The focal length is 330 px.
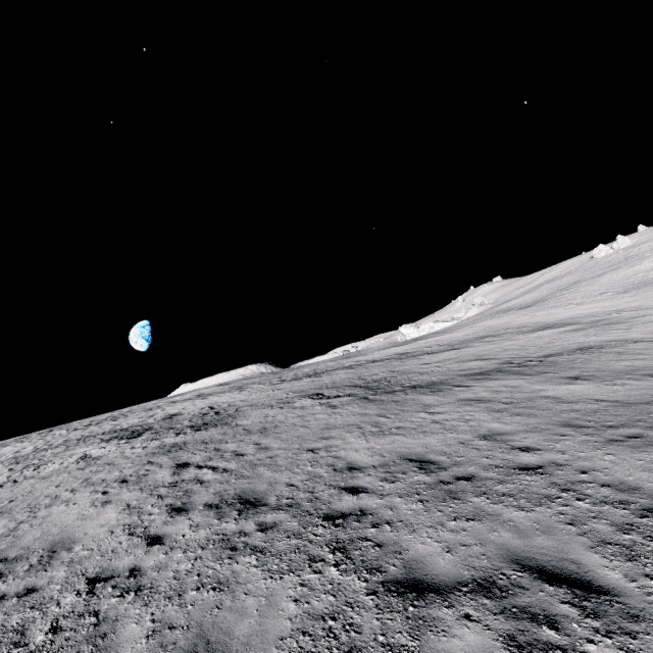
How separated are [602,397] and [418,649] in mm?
10563

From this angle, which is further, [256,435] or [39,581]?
[256,435]

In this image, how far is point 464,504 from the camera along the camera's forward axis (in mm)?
5840

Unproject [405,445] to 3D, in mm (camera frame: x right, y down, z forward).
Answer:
(2227, 3348, 9195)

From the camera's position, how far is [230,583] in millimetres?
4883

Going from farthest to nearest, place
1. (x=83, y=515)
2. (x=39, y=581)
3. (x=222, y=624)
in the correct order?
1. (x=83, y=515)
2. (x=39, y=581)
3. (x=222, y=624)

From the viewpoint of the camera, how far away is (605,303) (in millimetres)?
33781

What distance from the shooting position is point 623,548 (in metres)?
4.25

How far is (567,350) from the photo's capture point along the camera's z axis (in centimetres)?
1912

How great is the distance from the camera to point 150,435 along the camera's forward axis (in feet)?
63.2

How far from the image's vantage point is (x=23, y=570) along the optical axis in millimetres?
6398

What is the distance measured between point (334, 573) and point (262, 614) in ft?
3.49

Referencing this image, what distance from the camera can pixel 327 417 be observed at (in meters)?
14.2

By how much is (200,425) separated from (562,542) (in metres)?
17.6

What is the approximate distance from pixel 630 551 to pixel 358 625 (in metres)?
3.59

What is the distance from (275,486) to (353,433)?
12.6 ft

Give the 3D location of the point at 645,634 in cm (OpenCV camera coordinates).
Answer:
(308, 298, 316)

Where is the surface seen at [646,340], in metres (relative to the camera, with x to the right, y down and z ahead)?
(17.44, 0.75, 17.80)

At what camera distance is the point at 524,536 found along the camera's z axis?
4.78m

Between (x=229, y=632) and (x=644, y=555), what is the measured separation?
5.25m

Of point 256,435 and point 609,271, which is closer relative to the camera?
point 256,435

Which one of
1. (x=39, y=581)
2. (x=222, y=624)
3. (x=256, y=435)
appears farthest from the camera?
(x=256, y=435)

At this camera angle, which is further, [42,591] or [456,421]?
[456,421]
